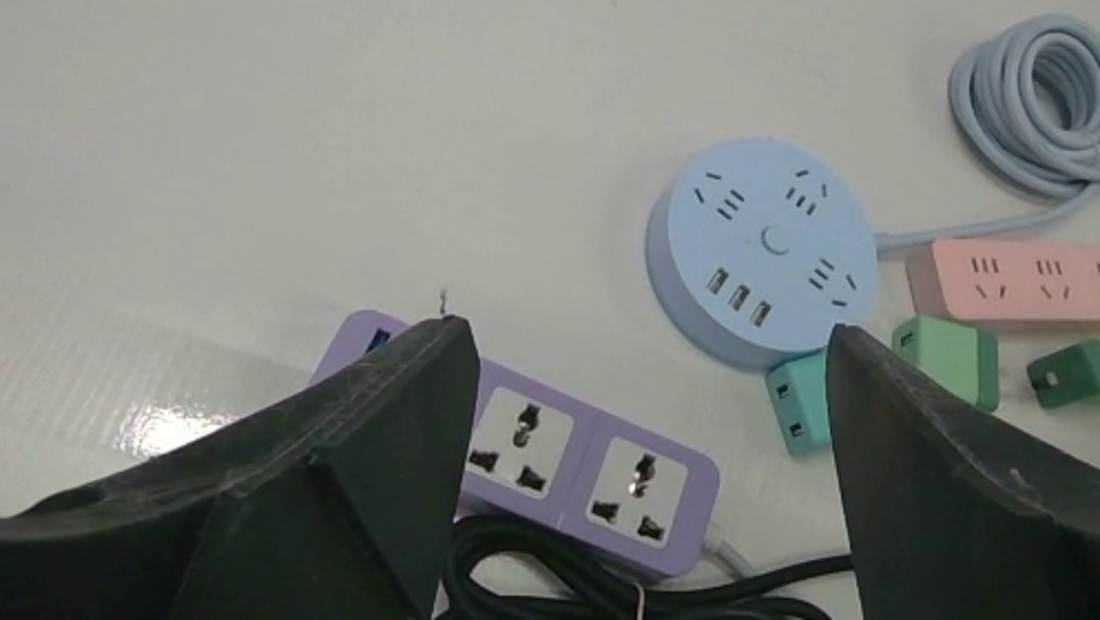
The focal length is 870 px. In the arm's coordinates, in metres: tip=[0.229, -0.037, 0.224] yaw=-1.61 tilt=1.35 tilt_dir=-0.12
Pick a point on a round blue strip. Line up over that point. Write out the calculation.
Round blue strip: at (766, 251)
Where the gripper would land: (486, 497)
Error right in the image ≈ 0.115 m
Error up in the image ≈ 0.117 m
Image right, in the arm's axes = (cos(yaw), sin(yaw)) = (cos(-1.61), sin(-1.61)) = (-0.039, -0.999)
Image up, in the arm's axes = (-sin(yaw), cos(yaw)) = (0.999, -0.039)
Move = error right · image right + error up · image up = 0.115 · (-0.039, -0.999) + 0.117 · (0.999, -0.039) = (0.112, -0.119) m
Goal = tip + move = (0.229, -0.037) + (0.112, -0.119) = (0.341, -0.156) m
Distance to move = √(0.112² + (-0.119)²) = 0.163 m
Already lined up (within 0.02 m)? 0.163 ≥ 0.02, so no
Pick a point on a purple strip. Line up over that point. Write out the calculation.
Purple strip: at (620, 490)
Where the gripper would land: (486, 497)
Error right in the image ≈ 0.050 m
Error up in the image ≈ 0.006 m
Image right, in the arm's axes = (cos(yaw), sin(yaw)) = (cos(-1.61), sin(-1.61)) = (-0.039, -0.999)
Image up, in the arm's axes = (-sin(yaw), cos(yaw)) = (0.999, -0.039)
Move = error right · image right + error up · image up = 0.050 · (-0.039, -0.999) + 0.006 · (0.999, -0.039) = (0.004, -0.050) m
Goal = tip + move = (0.229, -0.037) + (0.004, -0.050) = (0.233, -0.087) m
Distance to move = √(0.004² + (-0.050)²) = 0.050 m
Already lined up (within 0.02 m)? 0.050 ≥ 0.02, so no
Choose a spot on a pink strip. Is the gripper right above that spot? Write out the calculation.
Pink strip: at (1085, 288)
Where the gripper would land: (486, 497)
Error right in the image ≈ 0.302 m
Error up in the image ≈ 0.127 m
Image right, in the arm's axes = (cos(yaw), sin(yaw)) = (cos(-1.61), sin(-1.61)) = (-0.039, -0.999)
Image up, in the arm's axes = (-sin(yaw), cos(yaw)) = (0.999, -0.039)
Move = error right · image right + error up · image up = 0.302 · (-0.039, -0.999) + 0.127 · (0.999, -0.039) = (0.115, -0.307) m
Goal = tip + move = (0.229, -0.037) + (0.115, -0.307) = (0.344, -0.344) m
Distance to move = √(0.115² + (-0.307)²) = 0.328 m
Lined up (within 0.02 m)? 0.328 ≥ 0.02, so no
